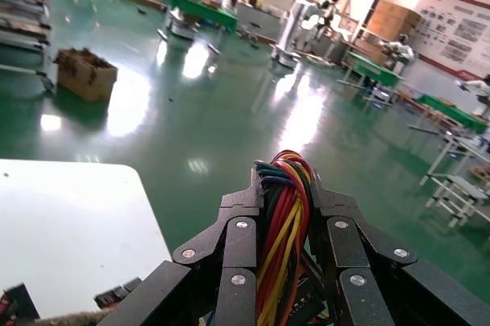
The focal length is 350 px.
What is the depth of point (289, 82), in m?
6.210
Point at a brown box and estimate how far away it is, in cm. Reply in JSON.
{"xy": [86, 75], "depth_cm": 278.0}
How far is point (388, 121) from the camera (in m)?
6.720
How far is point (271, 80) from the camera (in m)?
5.885
